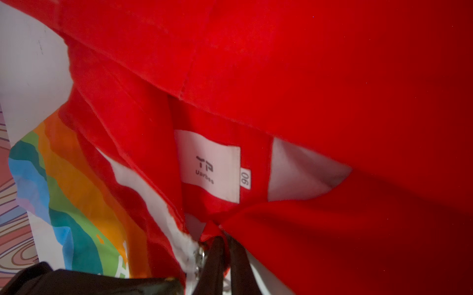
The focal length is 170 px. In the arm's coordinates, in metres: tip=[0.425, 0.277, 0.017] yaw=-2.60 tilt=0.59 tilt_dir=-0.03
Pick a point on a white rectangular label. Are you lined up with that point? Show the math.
White rectangular label: at (209, 161)
Spot straight below the gripper: (232, 241)
Offset right in the picture ≈ -0.017 m
Offset up in the picture ≈ 0.042 m
Picture right, in the arm's axes = (cos(yaw), sin(yaw)) = (cos(-2.60), sin(-2.60)) = (-0.857, -0.516)
Picture up, in the arm's axes = (-sin(yaw), cos(yaw)) = (0.516, -0.857)
Move = offset right × picture right + offset up × picture up = -0.017 × (-0.857, -0.516) + 0.042 × (0.516, -0.857) = (0.036, -0.027) m
Goal = tip + move = (0.425, 0.277) + (0.036, -0.027) = (0.461, 0.250) m
Distance to move = √(0.036² + (-0.027)²) = 0.045 m
Lined up (within 0.02 m)? 0.045 ≥ 0.02, so no
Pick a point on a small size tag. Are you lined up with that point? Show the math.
Small size tag: at (245, 172)
Spot straight below the gripper: (232, 241)
Offset right in the picture ≈ 0.006 m
Offset up in the picture ≈ 0.039 m
Picture right, in the arm's axes = (cos(yaw), sin(yaw)) = (cos(-2.60), sin(-2.60)) = (-0.857, -0.516)
Picture up, in the arm's axes = (-sin(yaw), cos(yaw)) = (0.516, -0.857)
Move = offset right × picture right + offset up × picture up = 0.006 × (-0.857, -0.516) + 0.039 × (0.516, -0.857) = (0.015, -0.037) m
Goal = tip + move = (0.425, 0.277) + (0.015, -0.037) = (0.440, 0.240) m
Distance to move = √(0.015² + (-0.037)²) = 0.040 m
Lined up (within 0.02 m)? 0.040 ≥ 0.02, so no
